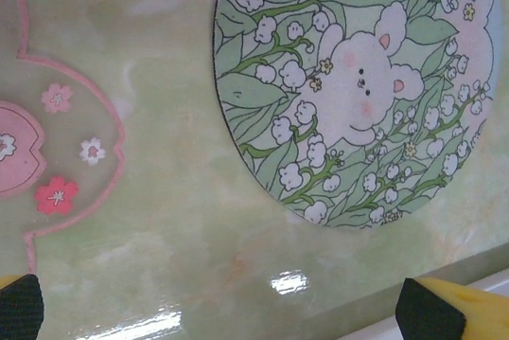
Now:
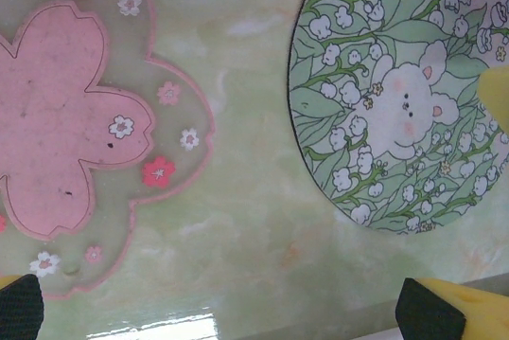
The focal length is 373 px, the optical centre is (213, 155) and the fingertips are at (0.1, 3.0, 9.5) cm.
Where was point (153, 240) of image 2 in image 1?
[64, 274]
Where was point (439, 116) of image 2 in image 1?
[401, 92]
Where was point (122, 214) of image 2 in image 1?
[17, 251]
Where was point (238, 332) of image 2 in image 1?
out of view
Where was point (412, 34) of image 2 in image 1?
out of view
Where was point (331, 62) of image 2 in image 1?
[266, 38]
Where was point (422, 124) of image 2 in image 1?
[381, 102]
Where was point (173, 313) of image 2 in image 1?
out of view
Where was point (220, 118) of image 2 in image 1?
[131, 122]
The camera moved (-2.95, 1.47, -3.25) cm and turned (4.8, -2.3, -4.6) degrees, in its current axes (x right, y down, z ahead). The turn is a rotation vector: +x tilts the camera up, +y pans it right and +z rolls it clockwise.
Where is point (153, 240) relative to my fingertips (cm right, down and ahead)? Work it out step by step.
In image 1: (64, 274)
Lens distortion: small
Corrected for the turn = (64, 274) rotated by (-4.8, 2.3, 4.6) degrees = (67, 295)
Shift in x = 67 - 153 = -86 px
Pixels from centre = 67 - 213 = -146 px
Depth = (focal length × move right - pixels from centre × move ahead) / shift = (373 × (-2.95) - (-146) × (-3.25)) / (-86) = (-1100.35 - 474.5) / (-86) = -1574.85 / (-86) = 18.3 cm
Right of the camera = (x - centre x) × depth / focal length = (153 - 213) × 18.3 / 373 = -2.9 cm
Down from the camera = (y - centre y) × depth / focal length = (240 - 155) × 18.3 / 373 = 4.2 cm
From the fingertips = (right, down, depth) - fingertips = (-2.9, 4.2, 18.3) - (0.1, 3.0, 9.5) = (-3.0, 1.2, 8.8) cm
Between the fingers? no
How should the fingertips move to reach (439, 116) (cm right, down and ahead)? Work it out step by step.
In image 1: (401, 92)
Lens distortion: small
Corrected for the turn = (401, 92) rotated by (-4.8, 2.3, 4.6) degrees = (422, 139)
Shift in y = 139 - 116 = 23 px
Pixels from centre = 139 - 155 = -16 px
Depth = (focal length × move down - pixels from centre × move ahead) / shift = (373 × 1.47 - (-16) × (-3.25)) / 23 = (548.31 - 52) / 23 = 496.31 / 23 = 21.6 cm
Right of the camera = (x - centre x) × depth / focal length = (439 - 213) × 21.6 / 373 = 13.1 cm
Down from the camera = (y - centre y) × depth / focal length = (116 - 155) × 21.6 / 373 = -2.3 cm
From the fingertips = (right, down, depth) - fingertips = (13.1, -2.3, 21.6) - (0.1, 3.0, 9.5) = (13.0, -5.3, 12.1) cm
Between the fingers? no
